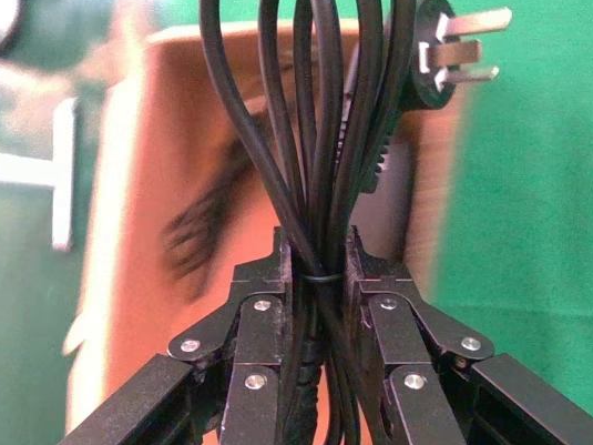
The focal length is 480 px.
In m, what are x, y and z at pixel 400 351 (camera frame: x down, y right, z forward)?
(0.028, 0.022, 0.103)

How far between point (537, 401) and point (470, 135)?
20.0 cm

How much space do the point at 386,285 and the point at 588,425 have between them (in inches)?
2.19

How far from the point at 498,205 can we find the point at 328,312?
153 millimetres

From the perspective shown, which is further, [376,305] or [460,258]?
[460,258]

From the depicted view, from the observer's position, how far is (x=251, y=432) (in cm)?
8.2

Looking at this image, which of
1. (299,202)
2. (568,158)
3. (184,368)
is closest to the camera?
(184,368)

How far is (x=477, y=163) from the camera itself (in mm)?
265

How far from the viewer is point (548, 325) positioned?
0.811 ft

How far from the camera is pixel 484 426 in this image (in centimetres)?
10.1

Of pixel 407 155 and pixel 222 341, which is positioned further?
pixel 407 155

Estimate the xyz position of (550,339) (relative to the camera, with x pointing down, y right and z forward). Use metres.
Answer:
(0.060, 0.130, 0.247)

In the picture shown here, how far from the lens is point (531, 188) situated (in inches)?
9.89

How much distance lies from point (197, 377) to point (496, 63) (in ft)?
0.770

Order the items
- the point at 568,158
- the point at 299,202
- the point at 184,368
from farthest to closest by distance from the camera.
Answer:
the point at 568,158 > the point at 299,202 > the point at 184,368

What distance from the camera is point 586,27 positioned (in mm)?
239

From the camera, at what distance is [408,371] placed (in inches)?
3.83

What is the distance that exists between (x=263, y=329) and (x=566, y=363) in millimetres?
203

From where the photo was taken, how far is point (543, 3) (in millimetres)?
248

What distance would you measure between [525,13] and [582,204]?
0.102 meters

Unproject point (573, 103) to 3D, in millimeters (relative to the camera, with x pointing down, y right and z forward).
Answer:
(-59, 137, 242)

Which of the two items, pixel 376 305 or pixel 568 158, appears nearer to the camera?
pixel 376 305

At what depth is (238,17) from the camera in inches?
13.22
